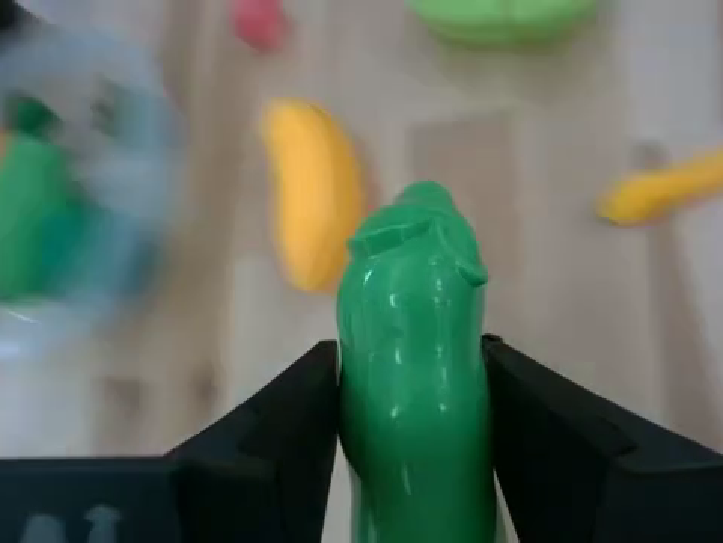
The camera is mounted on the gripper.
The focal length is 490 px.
Judging by depth only, is the green toy vegetable near column 411, row 347 nearer to the viewer than the spot at pixel column 470, row 24? Return JSON. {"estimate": true}
From the camera, how far is the spot at pixel column 243, row 338? Report lengths in inches. Return JSON. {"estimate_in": 8.9}
is the spot at pixel column 51, row 401 closer than 20 inches to the camera
Return JSON. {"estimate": true}
